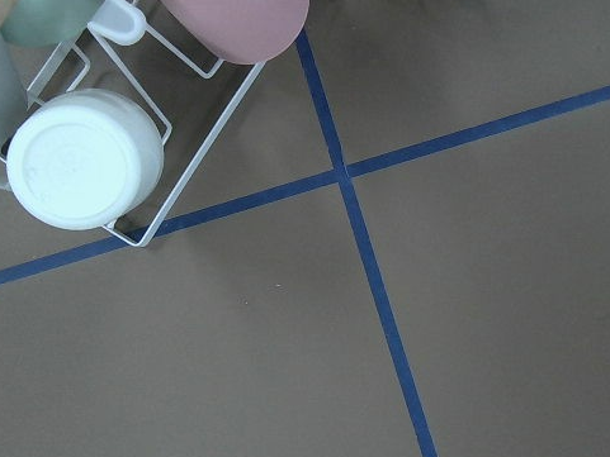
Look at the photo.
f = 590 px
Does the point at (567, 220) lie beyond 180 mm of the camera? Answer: yes
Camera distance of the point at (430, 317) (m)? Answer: around 0.419 m
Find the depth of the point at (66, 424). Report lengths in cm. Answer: around 43.0 cm
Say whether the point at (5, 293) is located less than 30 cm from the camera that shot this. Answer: no
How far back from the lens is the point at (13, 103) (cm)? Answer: around 35.0 cm
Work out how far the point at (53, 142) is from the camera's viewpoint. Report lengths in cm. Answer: around 26.9 cm
